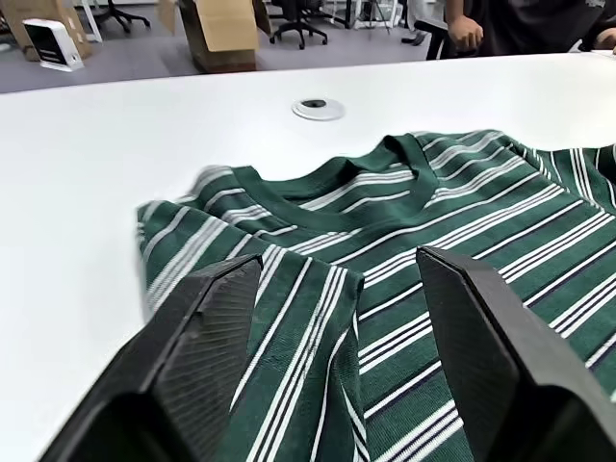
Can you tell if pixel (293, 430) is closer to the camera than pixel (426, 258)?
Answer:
no
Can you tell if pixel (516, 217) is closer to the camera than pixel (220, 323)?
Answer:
no
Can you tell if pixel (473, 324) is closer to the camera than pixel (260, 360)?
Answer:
yes
